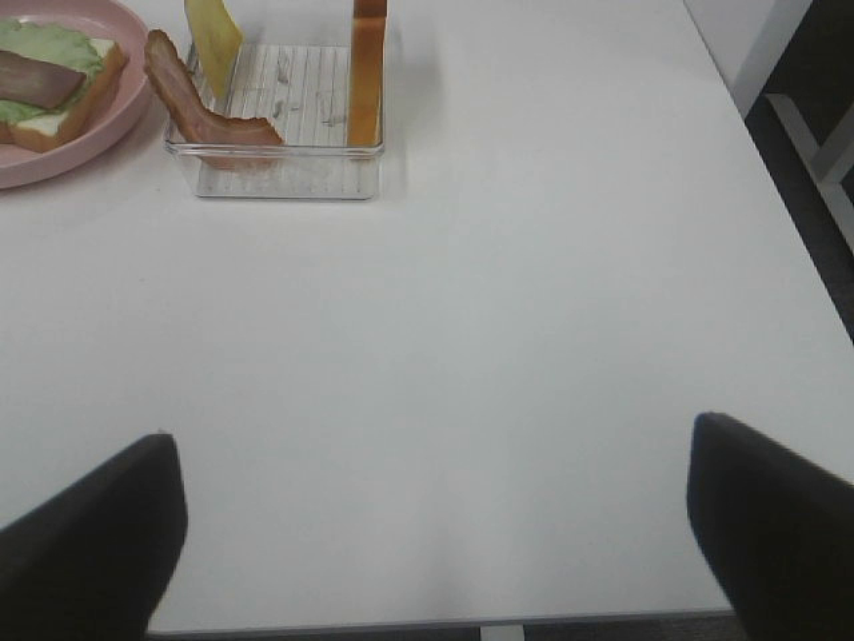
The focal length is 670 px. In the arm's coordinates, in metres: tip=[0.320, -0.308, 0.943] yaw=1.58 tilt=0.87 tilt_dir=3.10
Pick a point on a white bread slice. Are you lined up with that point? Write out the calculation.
White bread slice: pixel (46, 132)
Spot straight below the gripper: (387, 591)
Offset right in the image: about -0.226 m
Offset up in the image: about 0.272 m
Image right, in the arm's axes = (cos(yaw), sin(yaw)) = (cos(1.58), sin(1.58)) = (-0.009, 1.000)
Image up, in the arm's axes = (-sin(yaw), cos(yaw)) = (-1.000, -0.009)
Move = offset right * image right + offset up * image up = -0.226 * (-0.009, 1.000) + 0.272 * (-1.000, -0.009) = (-0.270, -0.228) m
Goal = tip + move = (0.320, -0.308) + (-0.270, -0.228) = (0.050, -0.536) m
Distance to move = sqrt((-0.270)^2 + (-0.228)^2) = 0.353 m
Lined up (within 0.02 m)? 0.353 >= 0.02, so no
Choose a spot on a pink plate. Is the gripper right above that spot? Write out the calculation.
Pink plate: pixel (82, 150)
Spot straight below the gripper: (387, 591)
Offset right in the image: about -0.200 m
Offset up in the image: about 0.259 m
Image right, in the arm's axes = (cos(yaw), sin(yaw)) = (cos(1.58), sin(1.58)) = (-0.009, 1.000)
Image up, in the arm's axes = (-sin(yaw), cos(yaw)) = (-1.000, -0.009)
Move = offset right * image right + offset up * image up = -0.200 * (-0.009, 1.000) + 0.259 * (-1.000, -0.009) = (-0.257, -0.202) m
Goal = tip + move = (0.320, -0.308) + (-0.257, -0.202) = (0.063, -0.510) m
Distance to move = sqrt((-0.257)^2 + (-0.202)^2) = 0.327 m
Lined up (within 0.02 m)? 0.327 >= 0.02, so no
